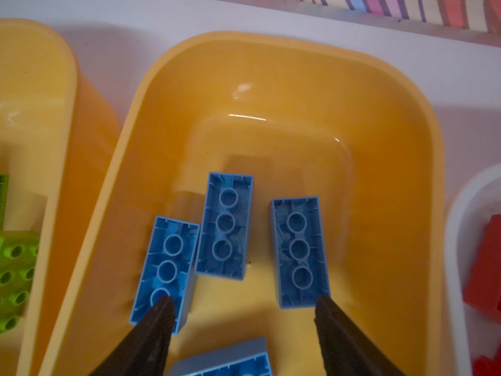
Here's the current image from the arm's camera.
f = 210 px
[INFO] the blue brick at x=296, y=221 breadth: 0.033 meters.
